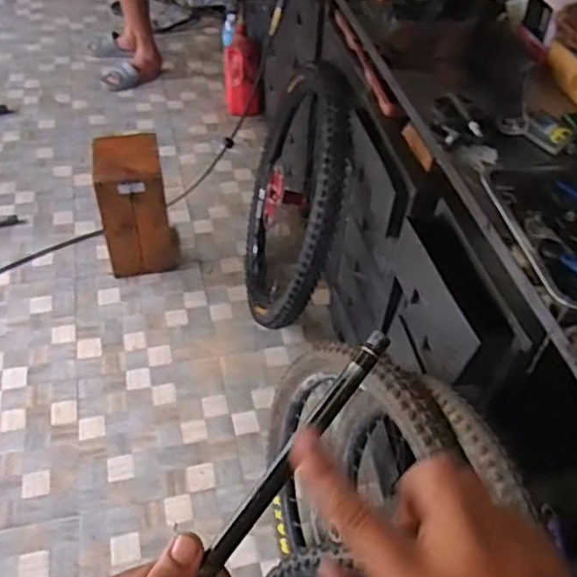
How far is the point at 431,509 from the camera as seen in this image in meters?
0.301

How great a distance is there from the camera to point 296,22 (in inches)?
77.20

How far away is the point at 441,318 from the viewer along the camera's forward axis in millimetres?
1081

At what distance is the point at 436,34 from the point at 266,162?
83.1cm

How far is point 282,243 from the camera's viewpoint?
1.936 meters

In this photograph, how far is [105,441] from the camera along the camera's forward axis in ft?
5.380

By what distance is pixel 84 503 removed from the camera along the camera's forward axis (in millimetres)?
1541

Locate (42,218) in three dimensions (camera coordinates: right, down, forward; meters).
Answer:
(-0.851, -0.242, 2.184)

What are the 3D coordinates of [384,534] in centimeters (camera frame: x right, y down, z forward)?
(4.5, 11.6, 29.9)

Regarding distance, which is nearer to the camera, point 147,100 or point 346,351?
point 346,351

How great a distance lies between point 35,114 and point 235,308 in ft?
4.260

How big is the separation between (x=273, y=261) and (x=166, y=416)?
1.874ft

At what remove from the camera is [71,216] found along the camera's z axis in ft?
7.154

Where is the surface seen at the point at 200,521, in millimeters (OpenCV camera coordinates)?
(-211, 557, 1510)

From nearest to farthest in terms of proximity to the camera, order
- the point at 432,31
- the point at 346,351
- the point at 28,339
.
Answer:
the point at 346,351 → the point at 432,31 → the point at 28,339

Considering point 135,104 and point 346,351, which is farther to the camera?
point 135,104

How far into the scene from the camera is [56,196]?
2.240m

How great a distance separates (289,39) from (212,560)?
1976 mm

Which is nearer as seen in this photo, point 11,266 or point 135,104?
point 11,266

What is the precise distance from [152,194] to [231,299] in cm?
40.8

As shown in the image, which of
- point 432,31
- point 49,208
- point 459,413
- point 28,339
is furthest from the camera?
point 49,208

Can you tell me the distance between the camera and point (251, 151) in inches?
98.39

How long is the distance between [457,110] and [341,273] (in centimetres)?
73.7
